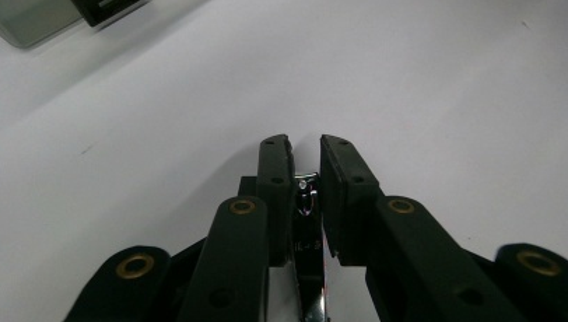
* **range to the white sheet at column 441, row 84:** 13.4 cm.
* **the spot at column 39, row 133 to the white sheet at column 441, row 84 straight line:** 15.8 cm.
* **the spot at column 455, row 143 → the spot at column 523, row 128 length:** 3.7 cm.
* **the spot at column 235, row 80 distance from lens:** 11.9 cm.
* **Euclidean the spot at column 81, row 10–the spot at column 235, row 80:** 5.6 cm.
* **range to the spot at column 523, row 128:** 13.5 cm.
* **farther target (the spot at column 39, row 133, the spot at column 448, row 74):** The spot at column 448, row 74.
